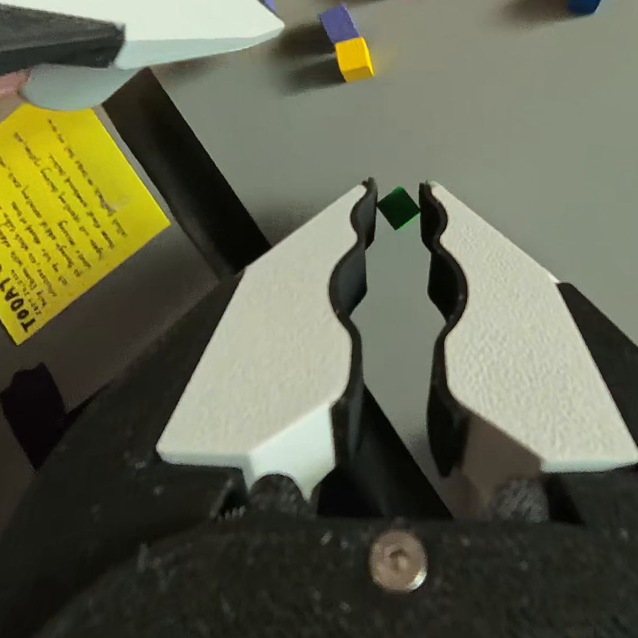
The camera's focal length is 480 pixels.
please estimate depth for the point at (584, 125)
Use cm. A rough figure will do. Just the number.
14
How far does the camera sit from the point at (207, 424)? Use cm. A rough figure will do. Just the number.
8
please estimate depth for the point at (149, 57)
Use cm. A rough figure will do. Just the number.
12
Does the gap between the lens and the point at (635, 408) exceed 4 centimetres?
Yes.
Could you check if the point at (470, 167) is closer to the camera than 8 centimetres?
No.
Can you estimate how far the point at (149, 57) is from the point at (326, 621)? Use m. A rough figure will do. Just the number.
0.13
